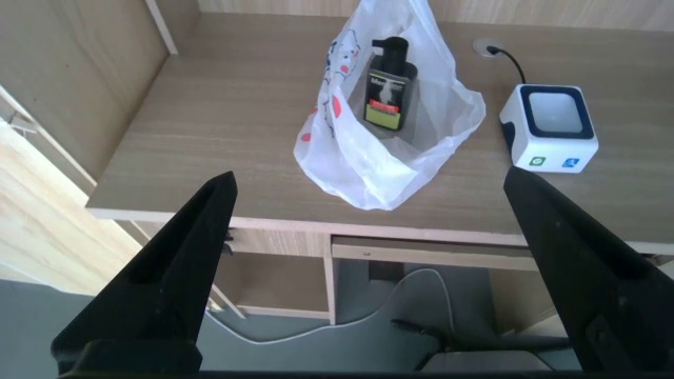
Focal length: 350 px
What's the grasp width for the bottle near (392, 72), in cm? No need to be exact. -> 6 centimeters wide.
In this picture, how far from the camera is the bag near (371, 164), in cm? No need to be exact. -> That's 39 centimeters.
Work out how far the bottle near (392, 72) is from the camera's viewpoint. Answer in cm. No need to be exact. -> 44 centimeters or so.
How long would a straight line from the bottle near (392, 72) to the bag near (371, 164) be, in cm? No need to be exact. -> That's roughly 14 centimeters.
